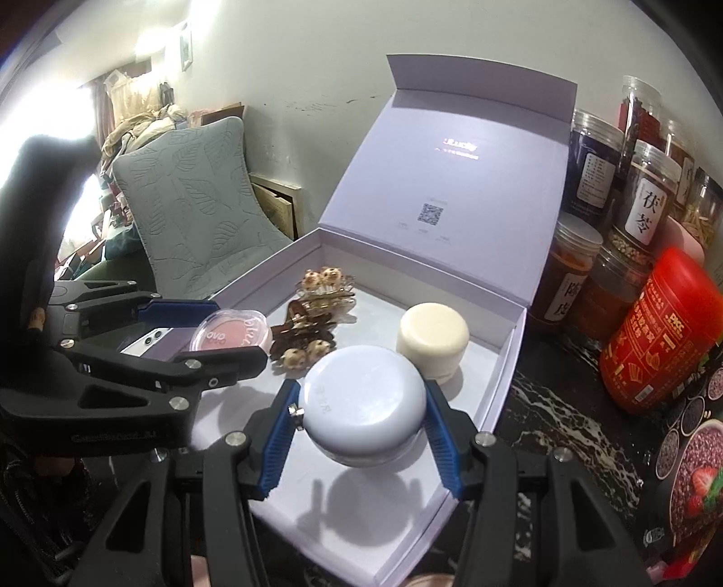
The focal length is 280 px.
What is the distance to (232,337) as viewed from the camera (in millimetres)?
158

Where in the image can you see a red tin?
(662, 330)

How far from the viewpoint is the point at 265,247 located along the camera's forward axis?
2.782ft

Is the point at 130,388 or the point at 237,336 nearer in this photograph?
the point at 130,388

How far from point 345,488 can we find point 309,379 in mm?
107

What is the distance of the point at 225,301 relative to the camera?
0.729 feet

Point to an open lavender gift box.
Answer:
(506, 357)

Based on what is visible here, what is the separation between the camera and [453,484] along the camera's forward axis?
0.068m

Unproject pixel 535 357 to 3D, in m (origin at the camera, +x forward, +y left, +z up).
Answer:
(0.233, -0.174, -0.045)

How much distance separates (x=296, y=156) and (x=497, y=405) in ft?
2.751

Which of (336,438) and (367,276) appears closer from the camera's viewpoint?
(336,438)

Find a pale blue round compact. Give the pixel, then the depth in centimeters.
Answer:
(364, 407), 9.2 centimeters

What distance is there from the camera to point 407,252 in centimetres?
24.4

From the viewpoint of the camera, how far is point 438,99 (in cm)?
25.1

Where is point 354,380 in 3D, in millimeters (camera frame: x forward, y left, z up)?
(100, 2, -25)

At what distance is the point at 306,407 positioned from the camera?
0.096 metres

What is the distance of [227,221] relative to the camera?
76.3 cm

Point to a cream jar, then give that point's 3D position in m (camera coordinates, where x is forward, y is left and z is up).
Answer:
(432,343), at (0.184, -0.050, -0.021)

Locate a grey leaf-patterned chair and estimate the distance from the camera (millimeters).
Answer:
[194, 203], 677 millimeters

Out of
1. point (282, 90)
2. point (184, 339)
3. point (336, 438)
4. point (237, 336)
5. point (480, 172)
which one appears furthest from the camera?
point (282, 90)

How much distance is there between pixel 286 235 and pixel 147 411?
37.50 inches

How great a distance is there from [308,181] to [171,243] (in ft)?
1.464
